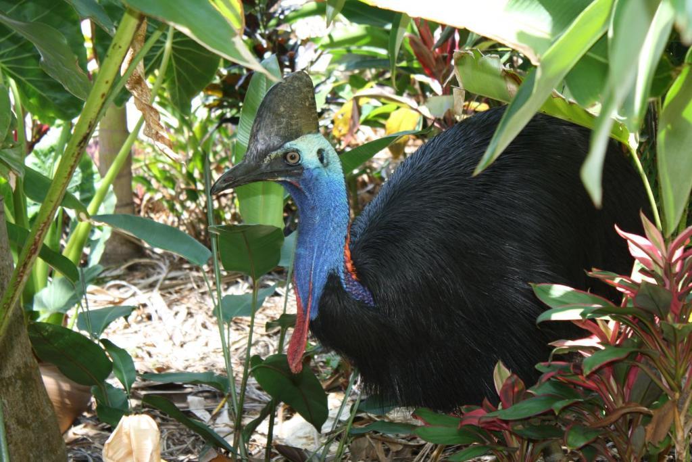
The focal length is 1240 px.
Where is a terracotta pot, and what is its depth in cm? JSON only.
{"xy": [64, 395], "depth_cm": 279.9}
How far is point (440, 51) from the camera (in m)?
3.475
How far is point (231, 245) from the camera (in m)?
2.532
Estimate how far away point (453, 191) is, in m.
2.710
